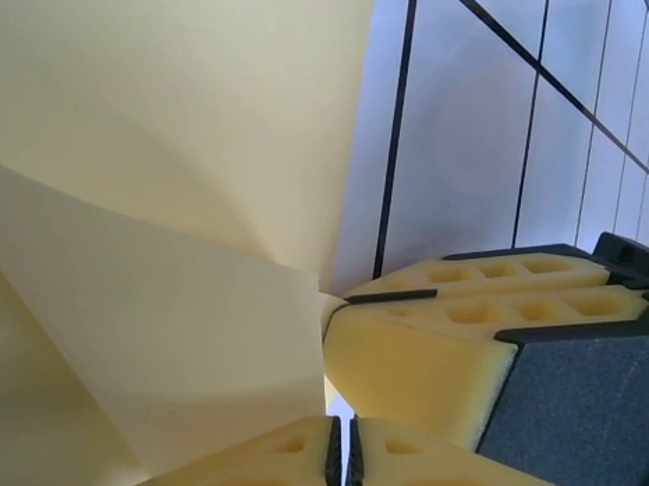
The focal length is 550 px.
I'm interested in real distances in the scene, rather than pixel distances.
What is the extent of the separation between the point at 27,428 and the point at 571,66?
0.853ft

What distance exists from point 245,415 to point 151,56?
6.7 centimetres

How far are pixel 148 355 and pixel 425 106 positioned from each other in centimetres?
10.2

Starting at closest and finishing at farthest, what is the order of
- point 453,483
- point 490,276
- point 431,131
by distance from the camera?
1. point 453,483
2. point 490,276
3. point 431,131

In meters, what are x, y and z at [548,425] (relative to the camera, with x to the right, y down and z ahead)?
(0.040, 0.033, 0.097)

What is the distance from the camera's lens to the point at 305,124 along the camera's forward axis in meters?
0.115

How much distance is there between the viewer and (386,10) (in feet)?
0.433

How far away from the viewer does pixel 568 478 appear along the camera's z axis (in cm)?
10.0

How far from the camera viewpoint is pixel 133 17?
0.082 metres

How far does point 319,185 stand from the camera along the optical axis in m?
0.121

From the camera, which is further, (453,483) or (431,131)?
(431,131)

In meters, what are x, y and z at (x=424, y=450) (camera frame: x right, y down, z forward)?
(0.014, 0.029, 0.077)

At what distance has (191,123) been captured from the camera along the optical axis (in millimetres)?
93

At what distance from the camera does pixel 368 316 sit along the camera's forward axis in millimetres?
113

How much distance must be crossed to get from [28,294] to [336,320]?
0.202 feet

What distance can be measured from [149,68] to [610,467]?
0.349ft

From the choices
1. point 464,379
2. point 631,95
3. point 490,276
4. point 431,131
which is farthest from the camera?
point 631,95

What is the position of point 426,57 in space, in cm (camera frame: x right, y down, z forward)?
(2.8, -5.1, 14.9)

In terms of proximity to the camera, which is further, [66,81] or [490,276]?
[490,276]

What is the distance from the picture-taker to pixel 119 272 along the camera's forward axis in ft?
0.274

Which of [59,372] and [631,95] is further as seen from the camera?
[631,95]

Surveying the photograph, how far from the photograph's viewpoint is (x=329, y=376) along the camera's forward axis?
4.72 inches

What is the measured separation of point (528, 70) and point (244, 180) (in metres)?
0.153
